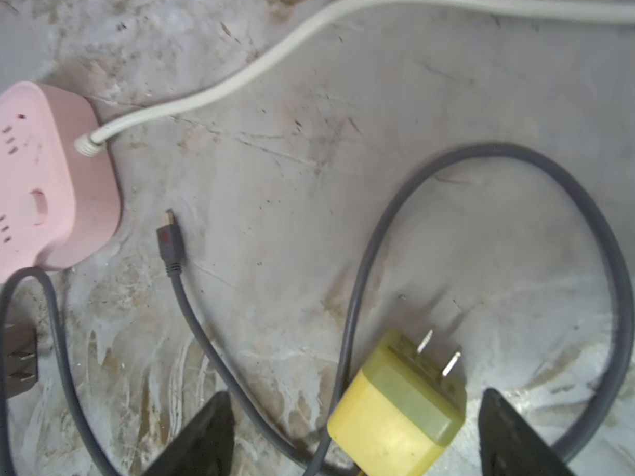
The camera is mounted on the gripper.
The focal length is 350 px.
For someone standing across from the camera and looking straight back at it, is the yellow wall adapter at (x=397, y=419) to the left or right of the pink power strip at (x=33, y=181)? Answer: left
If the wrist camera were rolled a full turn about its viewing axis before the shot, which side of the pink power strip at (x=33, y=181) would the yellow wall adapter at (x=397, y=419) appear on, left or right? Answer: right
